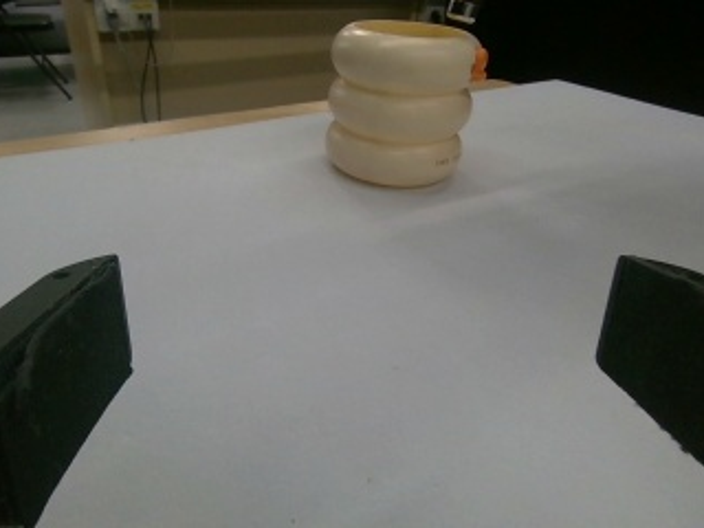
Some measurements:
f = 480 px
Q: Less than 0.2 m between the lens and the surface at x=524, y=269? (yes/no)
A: no
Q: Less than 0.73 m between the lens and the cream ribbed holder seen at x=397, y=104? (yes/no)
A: yes
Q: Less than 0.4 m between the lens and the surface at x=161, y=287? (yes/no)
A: yes
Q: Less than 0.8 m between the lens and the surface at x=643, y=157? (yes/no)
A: yes
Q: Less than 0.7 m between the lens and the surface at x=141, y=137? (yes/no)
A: yes
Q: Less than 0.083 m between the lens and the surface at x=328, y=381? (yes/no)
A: no
